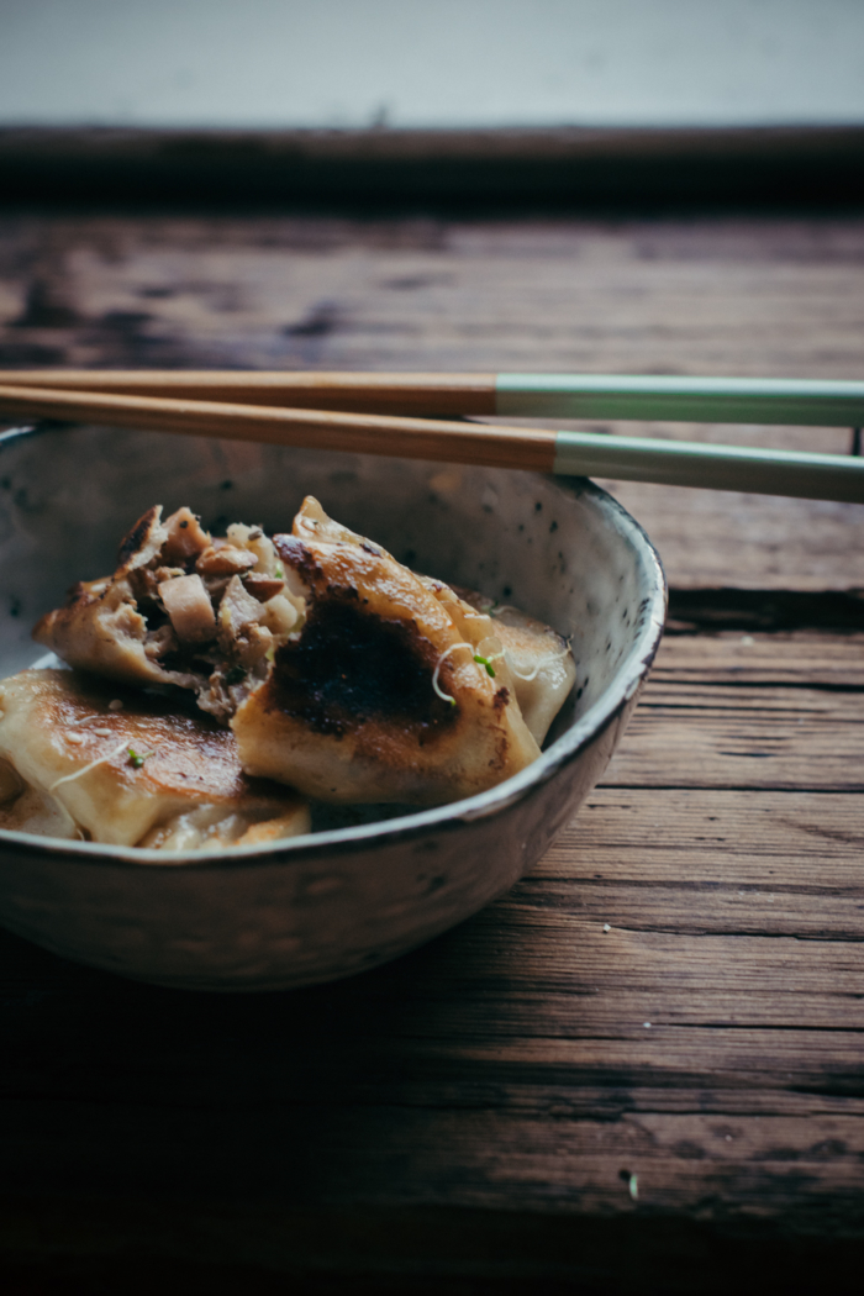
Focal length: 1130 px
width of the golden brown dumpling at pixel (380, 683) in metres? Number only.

0.060

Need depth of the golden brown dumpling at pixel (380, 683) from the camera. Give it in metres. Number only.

0.211

